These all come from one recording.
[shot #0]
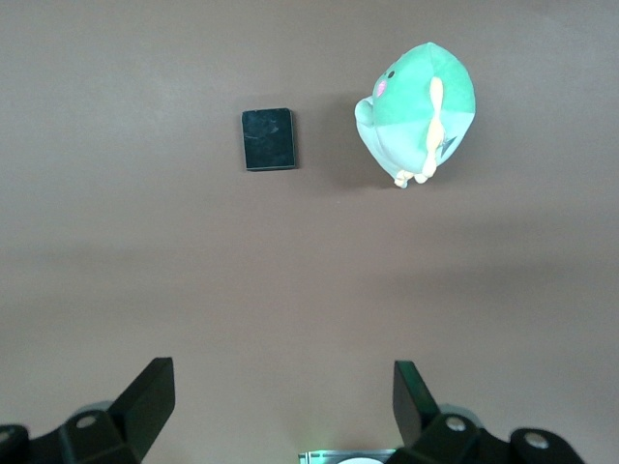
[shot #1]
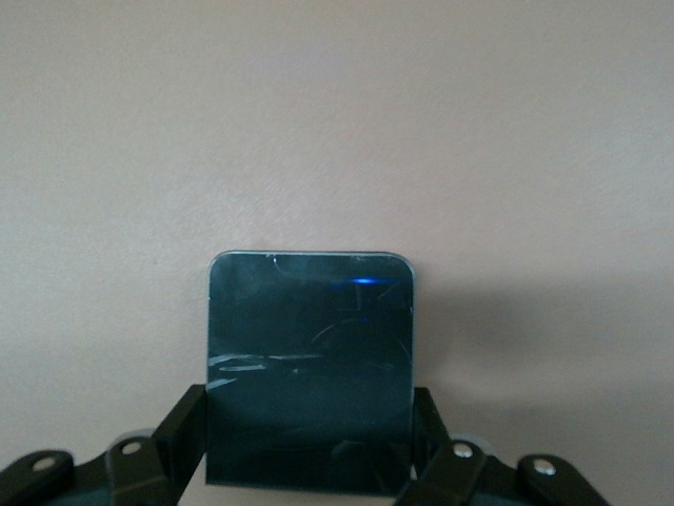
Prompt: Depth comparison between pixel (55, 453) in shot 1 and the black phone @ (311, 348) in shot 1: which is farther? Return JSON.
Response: {"estimate": "black phone @ (311, 348) in shot 1"}

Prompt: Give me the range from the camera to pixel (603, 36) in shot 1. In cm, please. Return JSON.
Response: {"estimate_cm": 16.5}

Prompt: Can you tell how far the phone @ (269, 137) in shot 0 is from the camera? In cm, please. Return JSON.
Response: {"estimate_cm": 53.6}

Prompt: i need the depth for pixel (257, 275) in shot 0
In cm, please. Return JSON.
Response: {"estimate_cm": 59.3}

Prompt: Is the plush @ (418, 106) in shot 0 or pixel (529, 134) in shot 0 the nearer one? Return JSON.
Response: {"estimate": "plush @ (418, 106) in shot 0"}

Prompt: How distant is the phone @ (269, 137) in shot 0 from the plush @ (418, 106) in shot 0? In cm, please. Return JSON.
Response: {"estimate_cm": 24.2}

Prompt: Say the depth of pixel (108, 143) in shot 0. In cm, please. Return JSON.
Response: {"estimate_cm": 55.7}

